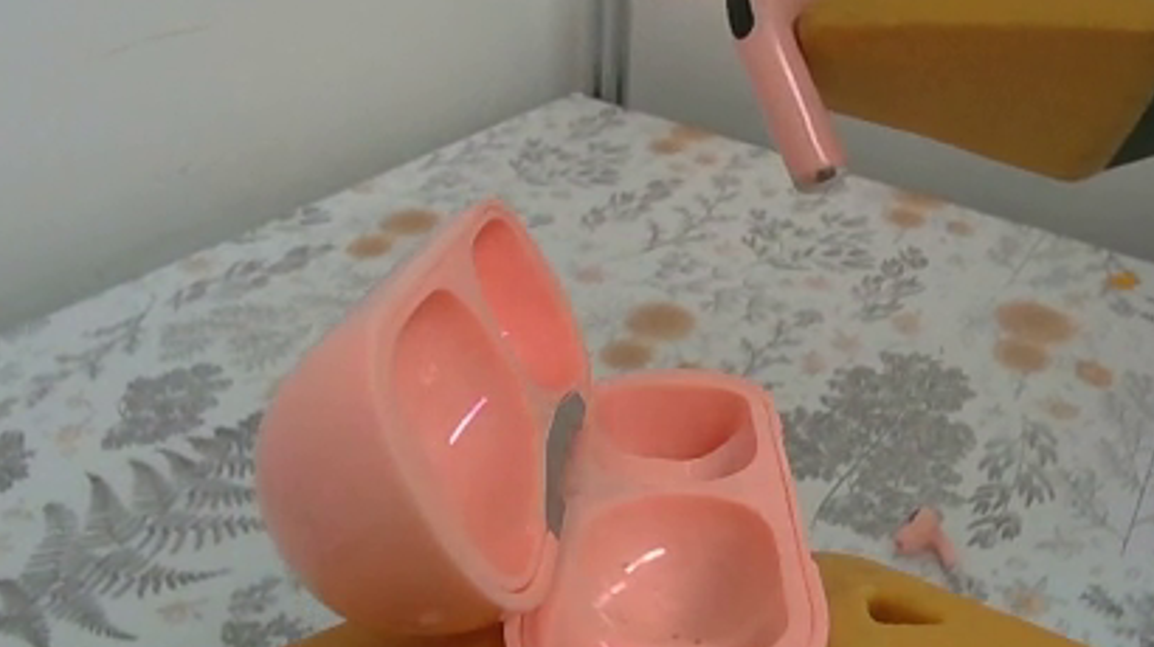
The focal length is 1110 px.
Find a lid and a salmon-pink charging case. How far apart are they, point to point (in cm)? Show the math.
Lid: at (401, 471), depth ≈ 6.6 cm
Salmon-pink charging case: at (665, 625), depth ≈ 7.8 cm
Gap across the image ≈ 2.1 cm
Depth gap = 7.8 − 6.6 = 1.2 cm
Distance = √(gap across the image² + depth gap²) = √(2.1² + 1.2²) = 2.4 cm
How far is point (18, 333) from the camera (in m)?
0.606
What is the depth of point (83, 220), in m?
0.672
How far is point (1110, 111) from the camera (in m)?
0.113
